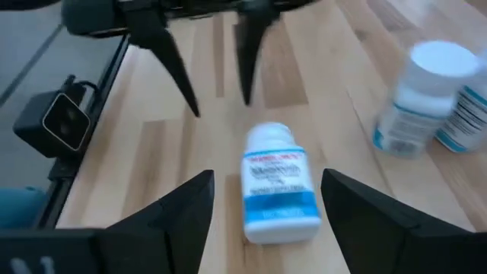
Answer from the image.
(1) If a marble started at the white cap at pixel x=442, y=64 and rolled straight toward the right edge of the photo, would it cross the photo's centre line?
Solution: no
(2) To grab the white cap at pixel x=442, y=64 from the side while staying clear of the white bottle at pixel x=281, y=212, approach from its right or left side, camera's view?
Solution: right
